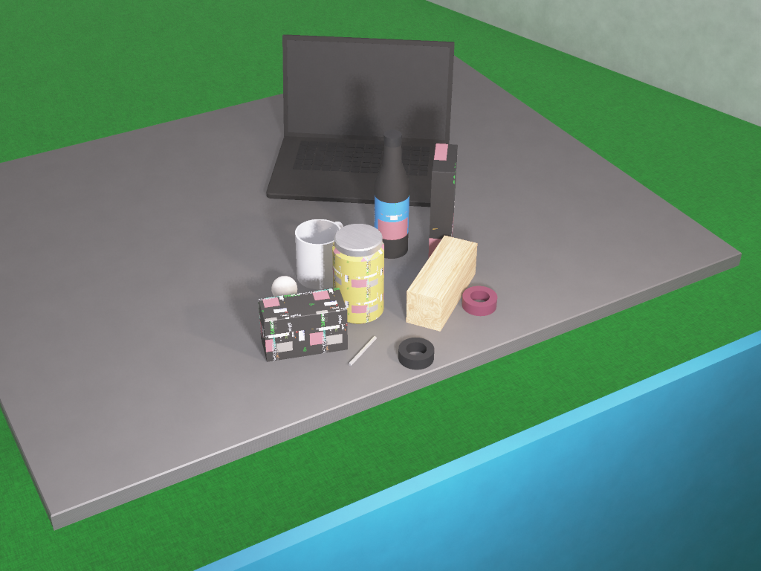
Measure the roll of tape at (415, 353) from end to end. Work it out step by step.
Physical size ≈ 5.4 cm
Edge pixels: (398, 353), (433, 353)
Size in pixels = 433 − 398 = 35 px
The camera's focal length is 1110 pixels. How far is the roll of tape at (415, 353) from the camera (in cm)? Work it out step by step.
Depth = focal length × physical size ÷ size in pixels = 1110 × 5.4 ÷ 35 = 171.3 cm
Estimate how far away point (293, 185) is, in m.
2.116
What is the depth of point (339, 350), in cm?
174.0
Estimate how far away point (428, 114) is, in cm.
222.7
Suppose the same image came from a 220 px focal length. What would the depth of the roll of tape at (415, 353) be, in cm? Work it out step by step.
Depth = focal length × physical size ÷ size in pixels = 220 × 5.4 ÷ 35 = 33.9 cm
